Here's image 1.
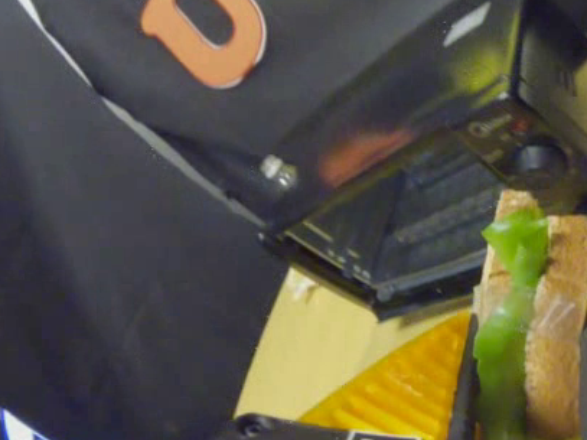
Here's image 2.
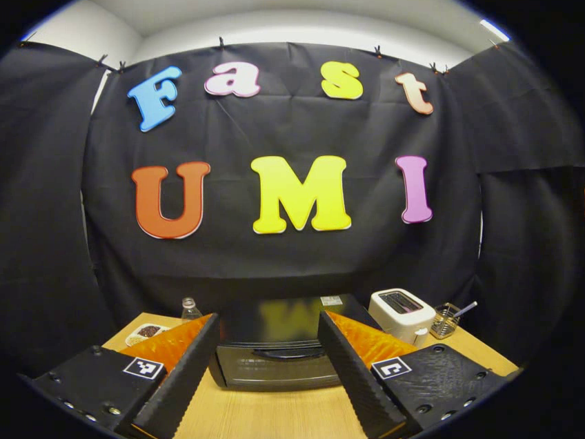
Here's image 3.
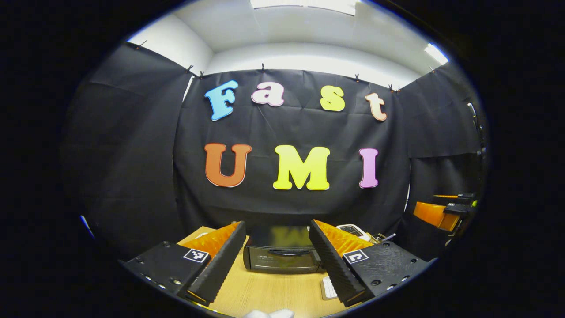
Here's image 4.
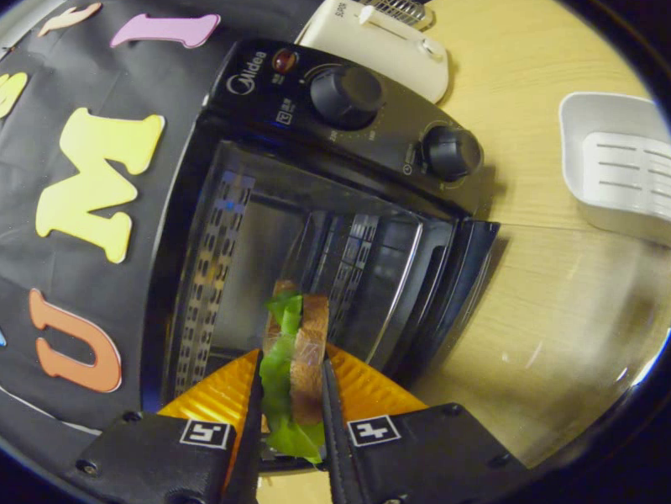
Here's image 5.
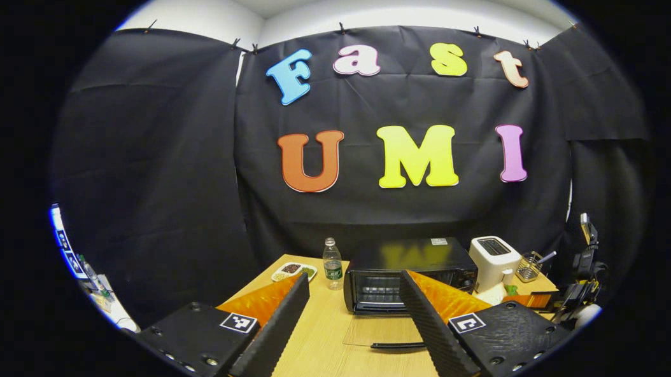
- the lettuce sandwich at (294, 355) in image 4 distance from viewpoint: 11.8 cm
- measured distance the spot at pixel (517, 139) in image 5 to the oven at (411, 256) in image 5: 79.6 cm
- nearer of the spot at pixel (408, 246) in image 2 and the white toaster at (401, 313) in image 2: the white toaster at (401, 313) in image 2
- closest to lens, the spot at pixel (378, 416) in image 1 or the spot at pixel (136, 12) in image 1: the spot at pixel (378, 416) in image 1
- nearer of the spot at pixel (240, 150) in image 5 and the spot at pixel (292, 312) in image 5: the spot at pixel (292, 312) in image 5
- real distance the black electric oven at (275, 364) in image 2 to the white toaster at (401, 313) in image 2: 31.9 cm
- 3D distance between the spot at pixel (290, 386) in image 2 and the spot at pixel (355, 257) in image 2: 52.4 cm
